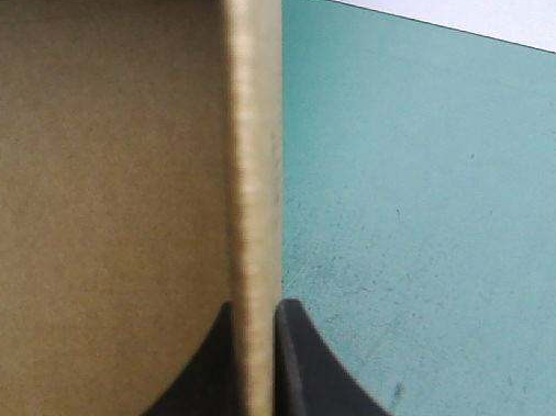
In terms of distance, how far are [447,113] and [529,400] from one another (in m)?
0.255

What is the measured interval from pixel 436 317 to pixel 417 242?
65mm

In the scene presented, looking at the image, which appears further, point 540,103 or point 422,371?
point 540,103

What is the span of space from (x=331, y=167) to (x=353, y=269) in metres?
0.099

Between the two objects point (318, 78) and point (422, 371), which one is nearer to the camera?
point (422, 371)

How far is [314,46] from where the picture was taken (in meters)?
0.561

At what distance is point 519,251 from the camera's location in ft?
1.501

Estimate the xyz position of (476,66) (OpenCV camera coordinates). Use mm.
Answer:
(193, -139, 541)

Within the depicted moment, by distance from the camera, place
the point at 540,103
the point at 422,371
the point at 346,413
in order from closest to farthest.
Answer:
the point at 346,413 → the point at 422,371 → the point at 540,103

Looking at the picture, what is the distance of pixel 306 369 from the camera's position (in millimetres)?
90

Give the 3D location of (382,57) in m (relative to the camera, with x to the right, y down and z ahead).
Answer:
(0.105, -0.152, 0.551)

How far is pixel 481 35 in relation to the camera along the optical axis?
0.557 meters

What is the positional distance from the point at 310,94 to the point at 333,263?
0.177 m

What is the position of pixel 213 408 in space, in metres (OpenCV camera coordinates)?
(-0.009, 0.028, 0.077)

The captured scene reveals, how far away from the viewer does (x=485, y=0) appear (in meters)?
0.573

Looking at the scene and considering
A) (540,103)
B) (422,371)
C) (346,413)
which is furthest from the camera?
(540,103)

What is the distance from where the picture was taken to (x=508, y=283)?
0.446 meters

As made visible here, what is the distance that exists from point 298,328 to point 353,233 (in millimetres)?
367

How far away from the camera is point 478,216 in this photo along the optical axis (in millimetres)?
473

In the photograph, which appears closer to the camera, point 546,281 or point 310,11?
point 546,281

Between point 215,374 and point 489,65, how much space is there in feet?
1.737

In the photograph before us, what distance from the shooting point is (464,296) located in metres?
0.443

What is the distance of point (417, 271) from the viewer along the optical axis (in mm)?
453
